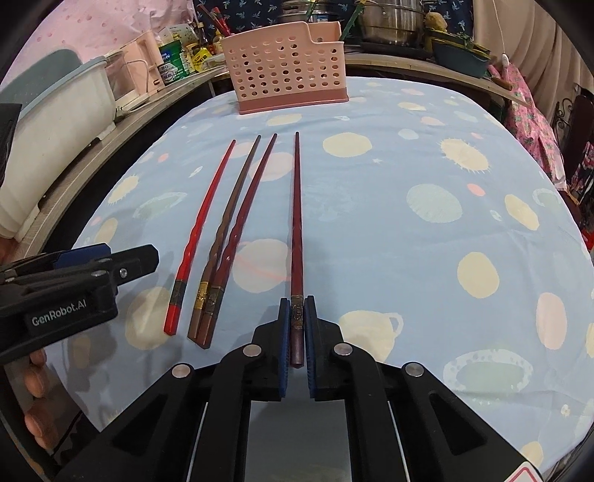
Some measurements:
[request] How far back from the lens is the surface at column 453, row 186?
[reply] 16.5 centimeters.
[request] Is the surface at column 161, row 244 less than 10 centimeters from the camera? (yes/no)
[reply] No.
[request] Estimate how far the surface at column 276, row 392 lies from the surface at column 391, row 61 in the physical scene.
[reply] 75.5 centimeters.
